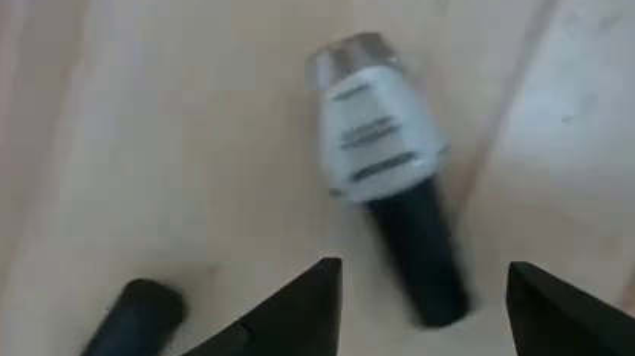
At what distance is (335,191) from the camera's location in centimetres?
11.2

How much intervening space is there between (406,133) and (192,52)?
5.0 cm

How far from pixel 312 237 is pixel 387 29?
4.9 centimetres

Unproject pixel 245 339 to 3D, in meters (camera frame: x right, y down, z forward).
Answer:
(-0.010, 0.022, 0.068)

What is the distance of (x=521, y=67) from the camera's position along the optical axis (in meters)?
0.102

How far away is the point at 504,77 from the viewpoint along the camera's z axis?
103 mm

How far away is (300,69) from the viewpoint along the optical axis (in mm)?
109

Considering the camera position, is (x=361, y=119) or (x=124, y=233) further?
(x=124, y=233)

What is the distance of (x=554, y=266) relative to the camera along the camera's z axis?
10.9 cm

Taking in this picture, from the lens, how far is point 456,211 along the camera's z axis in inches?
4.31

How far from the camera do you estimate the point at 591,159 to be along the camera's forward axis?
4.08 inches

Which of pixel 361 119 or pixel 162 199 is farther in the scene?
pixel 162 199

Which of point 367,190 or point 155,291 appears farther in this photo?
point 155,291

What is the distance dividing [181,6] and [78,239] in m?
0.059

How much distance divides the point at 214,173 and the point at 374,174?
0.038m

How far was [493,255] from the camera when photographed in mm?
110

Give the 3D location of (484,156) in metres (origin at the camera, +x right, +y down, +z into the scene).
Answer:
(0.037, -0.005, 0.107)

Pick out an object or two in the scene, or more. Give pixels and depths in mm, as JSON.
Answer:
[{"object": "pale nail polish bottle", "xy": [375, 126], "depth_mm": 97}, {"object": "dark cap", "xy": [133, 320], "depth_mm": 116}]
